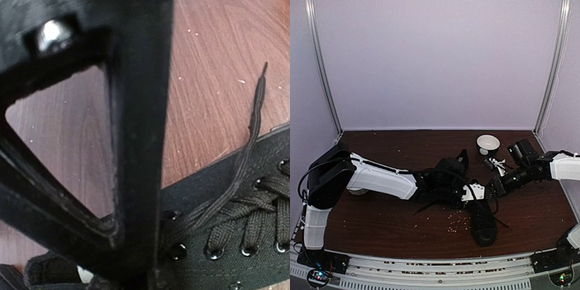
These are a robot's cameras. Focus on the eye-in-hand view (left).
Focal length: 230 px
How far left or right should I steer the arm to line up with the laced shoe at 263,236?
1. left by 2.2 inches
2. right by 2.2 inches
2.
